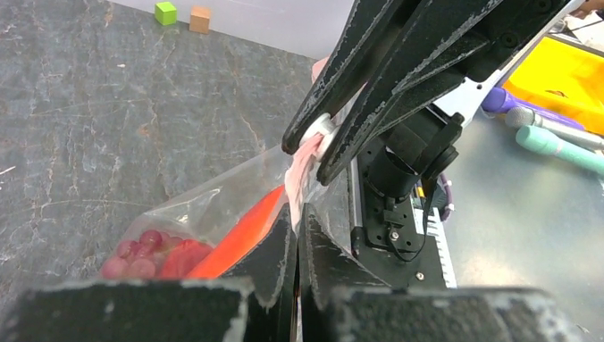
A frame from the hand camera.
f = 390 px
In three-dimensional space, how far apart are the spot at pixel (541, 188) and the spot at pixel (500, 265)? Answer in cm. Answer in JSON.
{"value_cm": 21.5}

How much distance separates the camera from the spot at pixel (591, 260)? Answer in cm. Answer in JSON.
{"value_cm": 56.7}

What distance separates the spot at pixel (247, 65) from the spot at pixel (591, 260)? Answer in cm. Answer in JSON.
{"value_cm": 59.9}

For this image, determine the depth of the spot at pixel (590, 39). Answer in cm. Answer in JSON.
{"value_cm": 113.5}

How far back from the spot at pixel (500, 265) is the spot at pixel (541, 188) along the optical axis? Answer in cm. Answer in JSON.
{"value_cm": 13.4}

